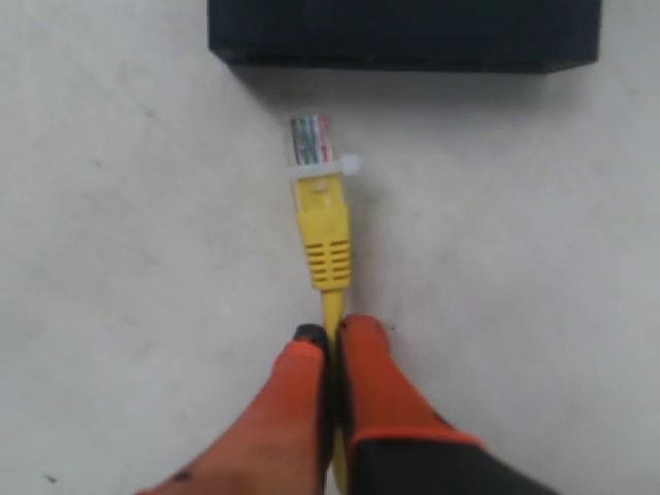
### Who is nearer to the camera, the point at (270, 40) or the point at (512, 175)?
the point at (270, 40)

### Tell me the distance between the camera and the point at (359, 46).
10.4 centimetres

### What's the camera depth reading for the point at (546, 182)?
13.5 centimetres

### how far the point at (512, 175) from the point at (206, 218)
8.1 centimetres

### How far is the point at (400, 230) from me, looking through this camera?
13.5 centimetres

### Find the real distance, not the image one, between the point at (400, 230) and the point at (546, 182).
4.0 centimetres

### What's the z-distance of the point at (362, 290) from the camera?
13.7 centimetres

